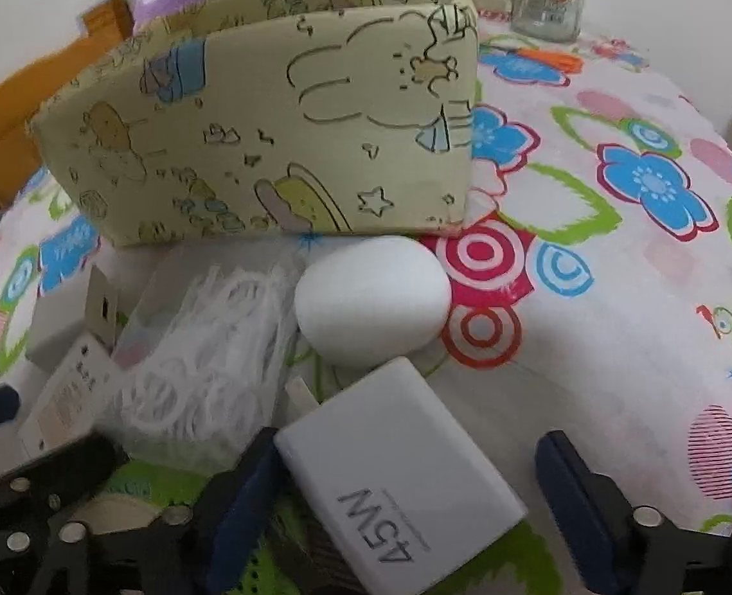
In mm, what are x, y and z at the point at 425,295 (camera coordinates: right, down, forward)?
(20, -1, 133)

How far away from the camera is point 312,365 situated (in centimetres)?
14.2

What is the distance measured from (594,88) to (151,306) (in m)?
0.353

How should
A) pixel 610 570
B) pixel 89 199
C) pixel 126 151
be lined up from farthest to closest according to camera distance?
1. pixel 89 199
2. pixel 126 151
3. pixel 610 570

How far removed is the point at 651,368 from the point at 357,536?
0.401 ft

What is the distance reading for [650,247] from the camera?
154mm

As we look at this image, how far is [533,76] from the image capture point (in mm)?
272

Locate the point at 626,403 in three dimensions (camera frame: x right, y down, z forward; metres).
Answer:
(0.092, 0.037, 0.115)

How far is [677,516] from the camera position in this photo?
87 millimetres

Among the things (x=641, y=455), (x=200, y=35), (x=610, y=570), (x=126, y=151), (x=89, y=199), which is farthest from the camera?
(x=200, y=35)

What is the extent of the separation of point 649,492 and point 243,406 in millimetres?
138

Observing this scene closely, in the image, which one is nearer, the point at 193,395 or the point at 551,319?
the point at 193,395

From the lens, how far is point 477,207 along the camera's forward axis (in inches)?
7.06

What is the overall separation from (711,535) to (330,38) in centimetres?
16.2

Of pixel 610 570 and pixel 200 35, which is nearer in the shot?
pixel 610 570

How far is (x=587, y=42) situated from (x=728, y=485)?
0.467m

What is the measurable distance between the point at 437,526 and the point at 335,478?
0.093 feet

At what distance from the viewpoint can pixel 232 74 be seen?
110 mm

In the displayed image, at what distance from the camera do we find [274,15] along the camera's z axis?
0.698 ft

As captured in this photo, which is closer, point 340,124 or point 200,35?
point 340,124

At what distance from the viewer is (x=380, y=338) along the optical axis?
129 mm

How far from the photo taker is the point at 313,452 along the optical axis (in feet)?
0.320

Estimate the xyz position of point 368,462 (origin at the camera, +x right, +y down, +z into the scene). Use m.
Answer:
(0.000, 0.041, 0.094)
